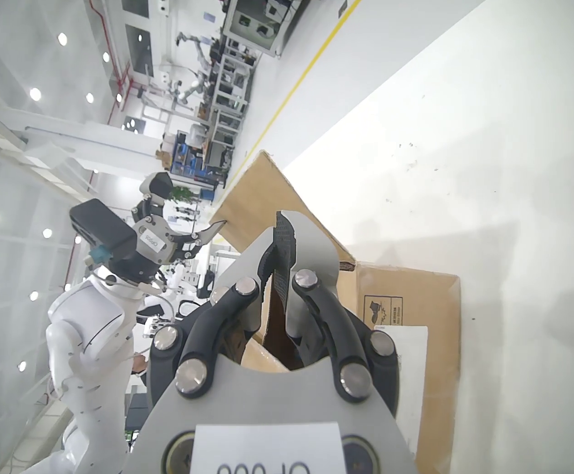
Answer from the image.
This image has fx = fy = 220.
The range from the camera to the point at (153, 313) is one hundred eighty-five centimetres.
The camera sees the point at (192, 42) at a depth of four hundred twenty-three centimetres.
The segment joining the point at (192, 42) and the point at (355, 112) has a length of five hundred eighty-five centimetres.
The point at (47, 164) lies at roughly four hundred four centimetres from the camera.
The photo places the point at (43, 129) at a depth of three hundred ninety-five centimetres.
